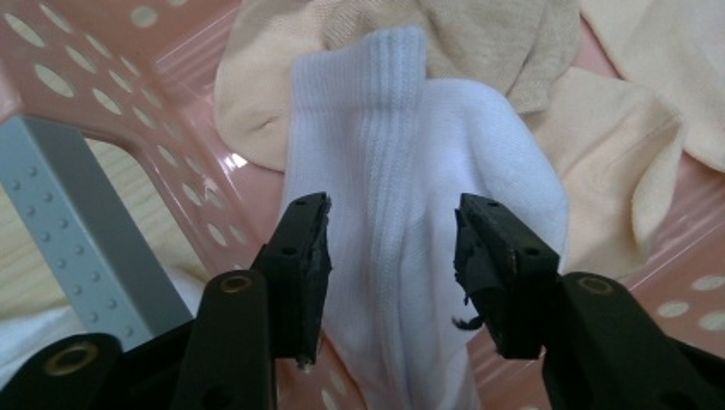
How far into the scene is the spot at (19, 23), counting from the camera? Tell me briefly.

The spot at (19, 23) sits 9cm from the camera.

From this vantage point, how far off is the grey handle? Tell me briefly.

The estimated depth of the grey handle from the camera is 7cm.

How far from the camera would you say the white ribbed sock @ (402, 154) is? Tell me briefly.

The white ribbed sock @ (402, 154) sits 10cm from the camera.

